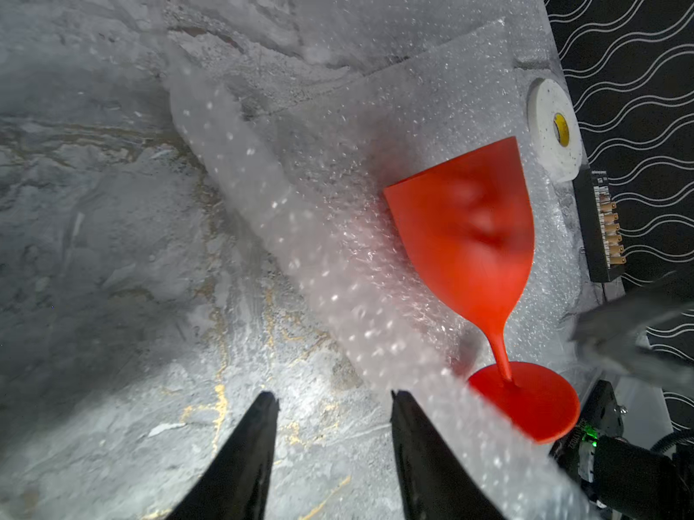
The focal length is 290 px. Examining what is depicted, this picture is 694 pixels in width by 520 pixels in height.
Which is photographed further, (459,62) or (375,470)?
(459,62)

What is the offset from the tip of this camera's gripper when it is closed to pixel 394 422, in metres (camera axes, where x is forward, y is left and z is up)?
(0.001, -0.018, -0.003)

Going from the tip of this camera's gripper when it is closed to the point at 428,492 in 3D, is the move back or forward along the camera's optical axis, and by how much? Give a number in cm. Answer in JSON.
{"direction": "back", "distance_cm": 3.1}

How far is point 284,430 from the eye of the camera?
166mm

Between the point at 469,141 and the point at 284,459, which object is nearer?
the point at 284,459

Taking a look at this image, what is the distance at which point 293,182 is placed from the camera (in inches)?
6.99

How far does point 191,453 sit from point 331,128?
7.47 inches

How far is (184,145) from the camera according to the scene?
146mm

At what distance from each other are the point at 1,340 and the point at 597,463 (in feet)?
1.555

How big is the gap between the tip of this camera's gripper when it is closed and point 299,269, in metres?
0.093

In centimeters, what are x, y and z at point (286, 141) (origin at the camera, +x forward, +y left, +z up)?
(17.7, 3.8, 6.9)

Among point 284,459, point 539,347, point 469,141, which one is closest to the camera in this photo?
point 284,459

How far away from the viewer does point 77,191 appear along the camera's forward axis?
122 mm

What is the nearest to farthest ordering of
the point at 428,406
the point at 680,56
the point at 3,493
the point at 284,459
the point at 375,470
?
the point at 3,493
the point at 284,459
the point at 375,470
the point at 428,406
the point at 680,56

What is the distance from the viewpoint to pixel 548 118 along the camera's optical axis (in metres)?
0.357

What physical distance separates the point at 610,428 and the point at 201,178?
1.681 ft

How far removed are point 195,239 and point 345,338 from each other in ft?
0.345

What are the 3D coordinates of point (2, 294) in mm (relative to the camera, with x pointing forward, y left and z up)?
(109, 134, -12)

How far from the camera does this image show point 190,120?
148 mm

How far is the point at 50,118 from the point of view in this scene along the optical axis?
0.118 metres

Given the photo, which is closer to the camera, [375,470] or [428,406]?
[375,470]

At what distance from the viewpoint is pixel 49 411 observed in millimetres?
115

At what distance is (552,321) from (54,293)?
0.417 metres

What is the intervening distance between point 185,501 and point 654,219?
0.641 meters

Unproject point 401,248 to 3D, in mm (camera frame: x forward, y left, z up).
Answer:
(222, -41, 8)

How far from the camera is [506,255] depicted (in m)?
0.175

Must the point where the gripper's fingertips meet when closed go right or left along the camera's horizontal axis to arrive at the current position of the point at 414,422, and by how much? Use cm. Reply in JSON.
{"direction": "right", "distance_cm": 2.1}
